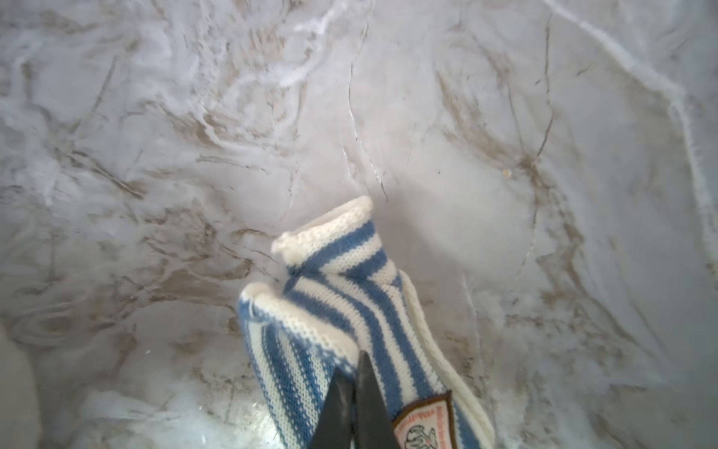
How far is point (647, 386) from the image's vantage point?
13.2 cm

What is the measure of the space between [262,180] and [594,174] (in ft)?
0.70

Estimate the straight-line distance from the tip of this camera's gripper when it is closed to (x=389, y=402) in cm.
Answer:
2.2

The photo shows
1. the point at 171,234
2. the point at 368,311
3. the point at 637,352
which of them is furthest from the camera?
the point at 171,234

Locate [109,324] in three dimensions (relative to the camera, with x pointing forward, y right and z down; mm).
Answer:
(170, -164, 65)

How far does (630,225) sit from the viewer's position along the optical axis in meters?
0.15

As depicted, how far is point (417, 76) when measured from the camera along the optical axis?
17.9 centimetres

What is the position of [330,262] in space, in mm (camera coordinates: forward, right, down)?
(129, -12, 19)

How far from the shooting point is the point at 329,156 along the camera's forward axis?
0.17 m

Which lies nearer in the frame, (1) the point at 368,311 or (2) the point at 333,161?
(1) the point at 368,311

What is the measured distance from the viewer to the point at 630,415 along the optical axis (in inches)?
5.12

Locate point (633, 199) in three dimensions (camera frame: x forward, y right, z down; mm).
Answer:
(149, 165, -12)

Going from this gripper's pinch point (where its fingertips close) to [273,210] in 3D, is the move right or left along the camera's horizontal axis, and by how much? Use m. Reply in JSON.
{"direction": "left", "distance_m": 0.054}

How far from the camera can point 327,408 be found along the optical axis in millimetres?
68

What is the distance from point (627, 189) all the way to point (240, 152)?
249mm

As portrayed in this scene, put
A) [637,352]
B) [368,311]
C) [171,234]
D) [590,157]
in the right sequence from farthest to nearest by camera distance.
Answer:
[171,234] > [590,157] > [637,352] > [368,311]

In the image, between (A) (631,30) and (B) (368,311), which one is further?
(A) (631,30)

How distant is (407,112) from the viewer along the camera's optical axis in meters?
0.17

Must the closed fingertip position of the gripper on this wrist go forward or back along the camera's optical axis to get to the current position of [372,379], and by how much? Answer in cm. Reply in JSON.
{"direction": "back", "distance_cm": 1.7}

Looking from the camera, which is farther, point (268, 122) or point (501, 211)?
point (268, 122)

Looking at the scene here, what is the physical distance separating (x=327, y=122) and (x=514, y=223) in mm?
137

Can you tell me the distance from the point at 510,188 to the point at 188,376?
229 mm

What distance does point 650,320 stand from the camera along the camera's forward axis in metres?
0.14

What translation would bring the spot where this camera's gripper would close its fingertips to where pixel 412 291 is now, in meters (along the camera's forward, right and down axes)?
(0.055, 0.036, -0.012)

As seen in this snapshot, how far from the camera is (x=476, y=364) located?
5.58 inches

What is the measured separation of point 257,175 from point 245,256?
0.05m

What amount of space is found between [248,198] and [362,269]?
3.84 inches
